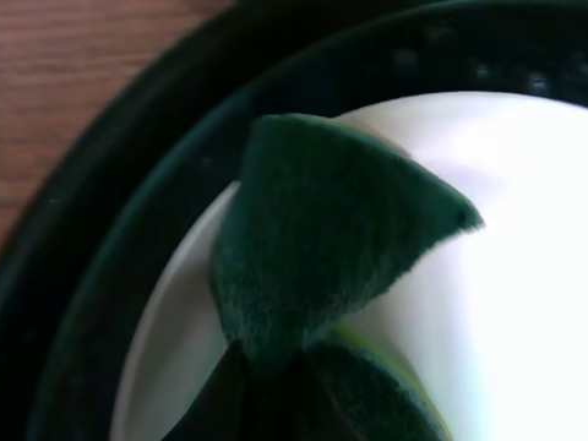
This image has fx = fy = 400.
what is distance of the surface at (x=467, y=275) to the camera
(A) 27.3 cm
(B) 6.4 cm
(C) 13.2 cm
C
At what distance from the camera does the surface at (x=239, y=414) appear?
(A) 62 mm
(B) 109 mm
A
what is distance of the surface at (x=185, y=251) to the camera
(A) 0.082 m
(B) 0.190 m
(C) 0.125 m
C
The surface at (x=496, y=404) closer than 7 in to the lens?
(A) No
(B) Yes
B
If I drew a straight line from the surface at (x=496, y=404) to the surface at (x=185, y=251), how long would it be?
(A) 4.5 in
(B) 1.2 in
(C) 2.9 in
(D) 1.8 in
A
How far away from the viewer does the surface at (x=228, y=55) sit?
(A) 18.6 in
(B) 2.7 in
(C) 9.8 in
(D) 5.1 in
D
